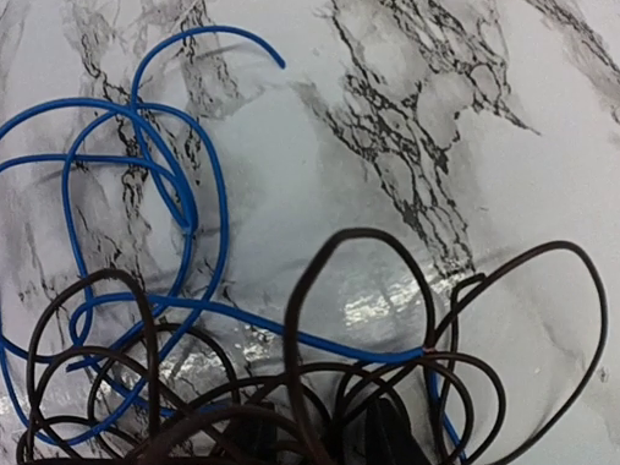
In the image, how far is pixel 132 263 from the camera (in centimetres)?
10.7

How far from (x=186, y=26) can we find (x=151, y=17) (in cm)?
1.4

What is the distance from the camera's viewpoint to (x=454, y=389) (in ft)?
0.33

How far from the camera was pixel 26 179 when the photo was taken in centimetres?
11.1

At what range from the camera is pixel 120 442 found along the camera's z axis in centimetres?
9.9

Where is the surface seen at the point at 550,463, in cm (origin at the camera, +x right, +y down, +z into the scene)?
(6.9, 6.8, 9.7)

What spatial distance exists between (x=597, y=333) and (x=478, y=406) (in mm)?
43

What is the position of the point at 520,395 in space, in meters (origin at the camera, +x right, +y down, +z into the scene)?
(0.057, 0.046, 0.101)

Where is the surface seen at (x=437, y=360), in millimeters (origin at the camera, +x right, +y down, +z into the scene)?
(32, 33, 101)

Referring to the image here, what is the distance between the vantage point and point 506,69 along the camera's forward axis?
0.385 ft

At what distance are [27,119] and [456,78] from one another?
0.14 metres

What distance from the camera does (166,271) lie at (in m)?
0.11

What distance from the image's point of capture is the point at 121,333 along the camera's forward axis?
0.341ft

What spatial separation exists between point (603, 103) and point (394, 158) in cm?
8.2

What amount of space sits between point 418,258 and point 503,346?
1.35 inches

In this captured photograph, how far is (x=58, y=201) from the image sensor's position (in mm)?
110

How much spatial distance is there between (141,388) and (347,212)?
0.236ft

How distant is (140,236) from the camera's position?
4.27 inches
